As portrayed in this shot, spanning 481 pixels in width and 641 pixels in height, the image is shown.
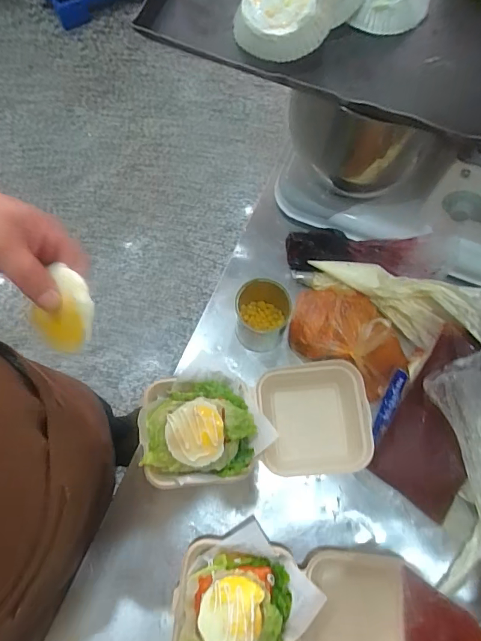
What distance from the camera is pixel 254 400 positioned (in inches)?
22.37

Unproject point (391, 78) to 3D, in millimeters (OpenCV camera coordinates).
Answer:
(171, -271, 491)

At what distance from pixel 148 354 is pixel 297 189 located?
913 mm

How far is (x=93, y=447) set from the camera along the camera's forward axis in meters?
0.53

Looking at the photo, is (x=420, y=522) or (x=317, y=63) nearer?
(x=317, y=63)

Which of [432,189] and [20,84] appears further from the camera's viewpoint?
[20,84]

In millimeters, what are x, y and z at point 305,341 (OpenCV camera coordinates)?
(93, 31, 597)

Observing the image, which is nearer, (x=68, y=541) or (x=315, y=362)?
(x=68, y=541)

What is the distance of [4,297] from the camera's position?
4.981 feet

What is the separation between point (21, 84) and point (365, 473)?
203.9 centimetres

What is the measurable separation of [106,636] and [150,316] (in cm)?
107.3

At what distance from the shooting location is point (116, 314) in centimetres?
150.0

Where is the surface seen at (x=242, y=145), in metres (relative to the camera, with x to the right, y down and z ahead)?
(0.012, -0.703, 1.767)

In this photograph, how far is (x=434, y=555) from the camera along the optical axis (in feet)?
1.78

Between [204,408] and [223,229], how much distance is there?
3.878 feet

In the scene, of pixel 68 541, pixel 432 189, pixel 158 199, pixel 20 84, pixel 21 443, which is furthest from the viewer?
pixel 20 84

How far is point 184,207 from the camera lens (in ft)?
5.43

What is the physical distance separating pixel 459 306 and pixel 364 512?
31.2 cm

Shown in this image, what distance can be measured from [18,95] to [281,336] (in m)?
1.82

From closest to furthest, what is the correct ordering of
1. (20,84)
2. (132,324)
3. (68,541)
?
(68,541)
(132,324)
(20,84)

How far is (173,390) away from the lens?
58.1 centimetres

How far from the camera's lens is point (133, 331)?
148.0 cm

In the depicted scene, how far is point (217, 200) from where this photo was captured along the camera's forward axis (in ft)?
5.43
